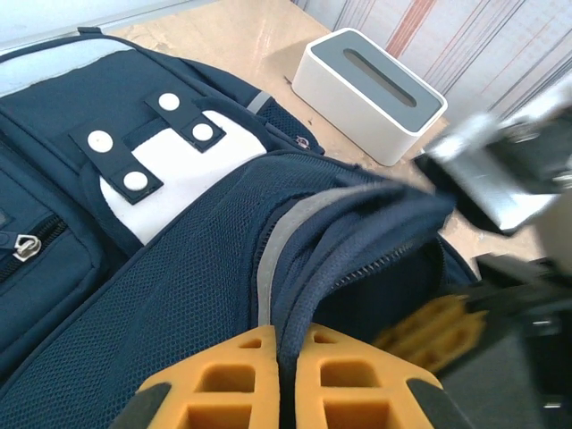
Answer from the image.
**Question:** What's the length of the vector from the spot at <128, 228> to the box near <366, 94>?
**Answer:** approximately 32.4 cm

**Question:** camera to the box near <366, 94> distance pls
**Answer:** approximately 41.7 cm

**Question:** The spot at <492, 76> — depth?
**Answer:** approximately 54.7 cm

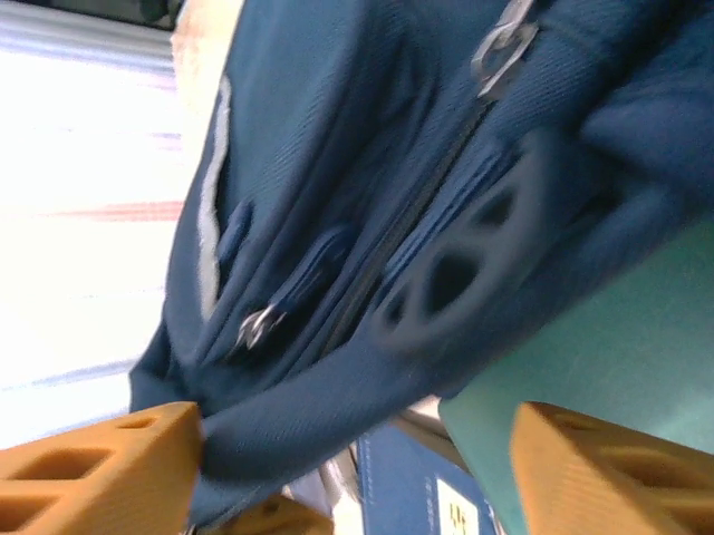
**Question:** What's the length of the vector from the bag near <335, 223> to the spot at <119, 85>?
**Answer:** approximately 65.3 cm

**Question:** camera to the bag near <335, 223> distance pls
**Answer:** approximately 12.4 cm

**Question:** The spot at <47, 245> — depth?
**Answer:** approximately 58.1 cm

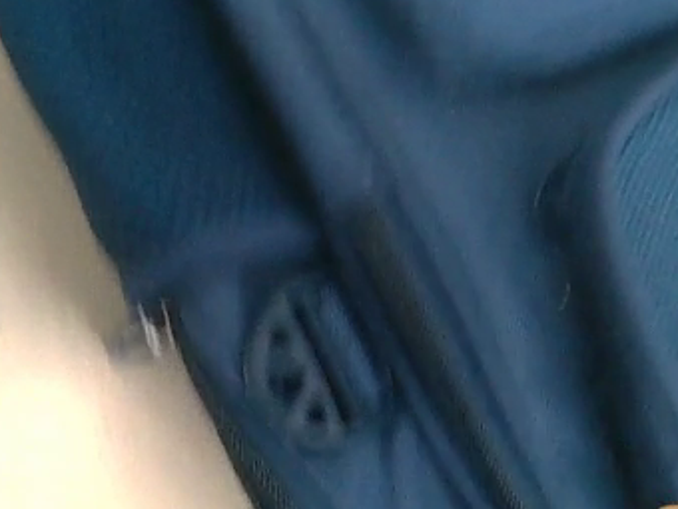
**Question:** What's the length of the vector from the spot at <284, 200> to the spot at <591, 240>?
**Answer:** approximately 6.2 cm

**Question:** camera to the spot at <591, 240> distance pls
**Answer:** approximately 15.7 cm

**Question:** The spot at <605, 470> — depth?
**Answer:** approximately 15.7 cm

